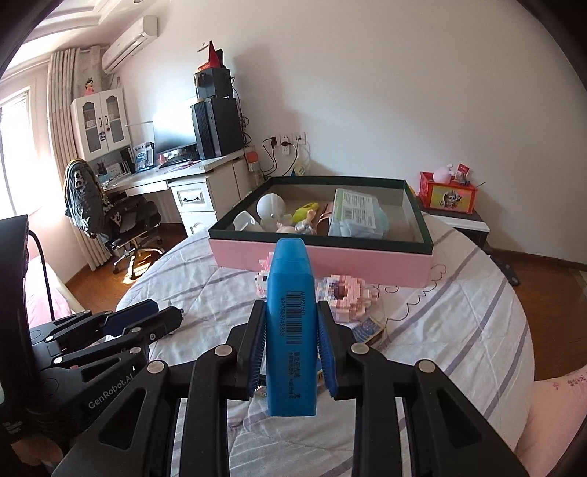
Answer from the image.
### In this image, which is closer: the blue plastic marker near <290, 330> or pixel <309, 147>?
blue plastic marker near <290, 330>

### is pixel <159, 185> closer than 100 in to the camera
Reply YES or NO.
YES

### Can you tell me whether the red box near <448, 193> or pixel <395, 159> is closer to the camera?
red box near <448, 193>

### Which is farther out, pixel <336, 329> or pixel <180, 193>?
pixel <180, 193>

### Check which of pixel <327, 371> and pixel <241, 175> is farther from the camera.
pixel <241, 175>

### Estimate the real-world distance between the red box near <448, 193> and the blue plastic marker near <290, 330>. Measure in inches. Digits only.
51.1

